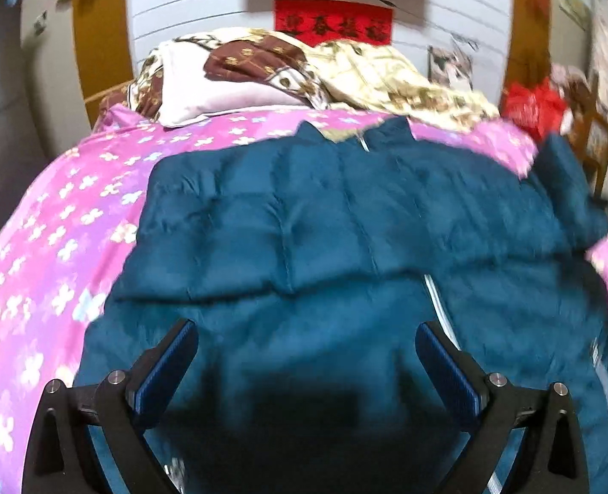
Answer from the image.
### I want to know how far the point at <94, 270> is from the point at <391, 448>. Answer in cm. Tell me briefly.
Close to 30.3 cm.

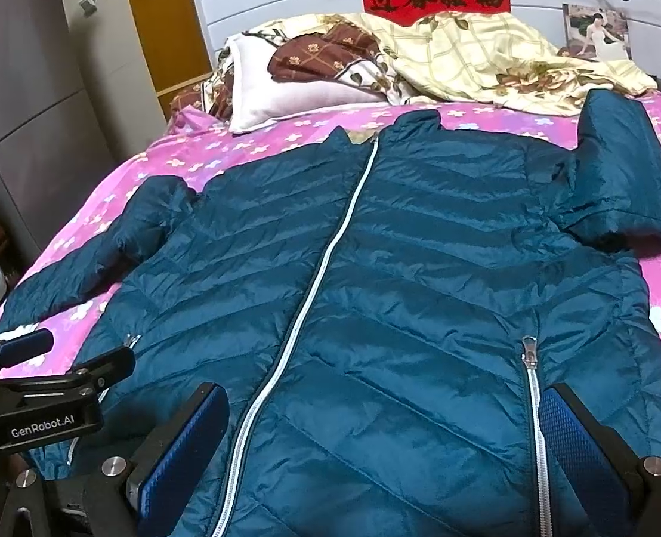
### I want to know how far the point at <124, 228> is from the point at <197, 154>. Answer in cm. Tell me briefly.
Close to 46.5 cm.

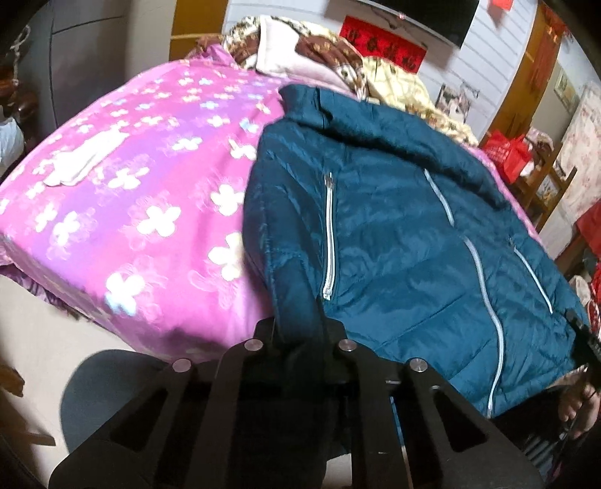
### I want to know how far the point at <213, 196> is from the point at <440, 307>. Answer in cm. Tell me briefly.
Close to 22.2 cm.

